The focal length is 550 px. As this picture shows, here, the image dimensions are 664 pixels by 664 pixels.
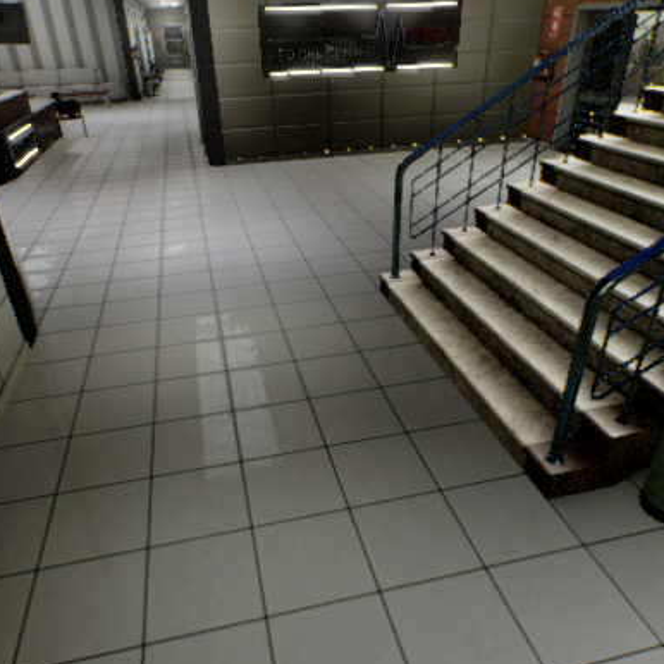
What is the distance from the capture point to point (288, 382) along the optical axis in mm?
3821

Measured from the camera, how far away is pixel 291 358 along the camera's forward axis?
4.10 m

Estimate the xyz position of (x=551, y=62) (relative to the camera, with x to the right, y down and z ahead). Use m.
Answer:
(1.69, -2.07, 4.40)

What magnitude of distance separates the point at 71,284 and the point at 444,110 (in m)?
7.89

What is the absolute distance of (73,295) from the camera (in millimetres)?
5215

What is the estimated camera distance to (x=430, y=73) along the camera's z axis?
33.6 ft

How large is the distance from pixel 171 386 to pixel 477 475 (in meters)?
2.13

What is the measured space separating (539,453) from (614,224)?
1935mm

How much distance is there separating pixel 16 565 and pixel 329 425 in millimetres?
1788

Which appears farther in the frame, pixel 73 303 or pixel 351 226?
pixel 351 226

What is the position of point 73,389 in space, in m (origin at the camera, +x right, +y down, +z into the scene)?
(-1.81, 0.41, 3.79)

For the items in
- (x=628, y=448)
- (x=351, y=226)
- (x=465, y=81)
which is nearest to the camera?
(x=628, y=448)

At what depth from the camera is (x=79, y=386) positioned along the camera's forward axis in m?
3.83

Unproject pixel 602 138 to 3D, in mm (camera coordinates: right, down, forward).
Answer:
(2295, -1627, 4811)

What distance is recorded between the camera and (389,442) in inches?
127

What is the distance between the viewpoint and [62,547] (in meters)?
2.59

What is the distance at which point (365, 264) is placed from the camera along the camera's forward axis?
18.8ft

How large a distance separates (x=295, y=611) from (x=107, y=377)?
2361 mm

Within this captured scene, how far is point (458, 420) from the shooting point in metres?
3.41

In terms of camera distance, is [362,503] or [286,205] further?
[286,205]

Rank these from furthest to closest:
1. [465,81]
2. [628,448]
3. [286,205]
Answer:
[465,81] → [286,205] → [628,448]

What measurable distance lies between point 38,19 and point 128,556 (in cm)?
2100

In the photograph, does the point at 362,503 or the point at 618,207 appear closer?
the point at 362,503
